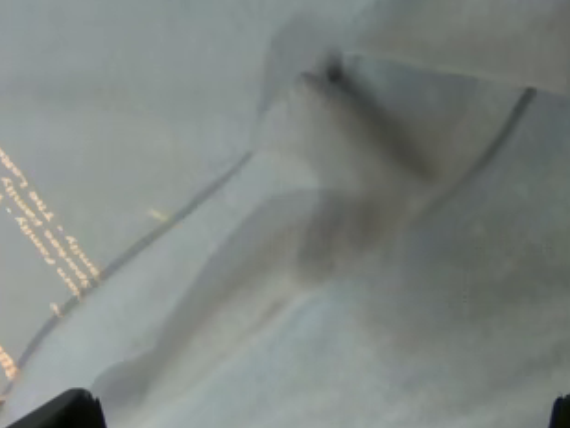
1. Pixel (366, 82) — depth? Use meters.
0.144 meters
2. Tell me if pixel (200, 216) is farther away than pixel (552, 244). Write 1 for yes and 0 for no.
1
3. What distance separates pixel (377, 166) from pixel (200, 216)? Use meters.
0.063 meters
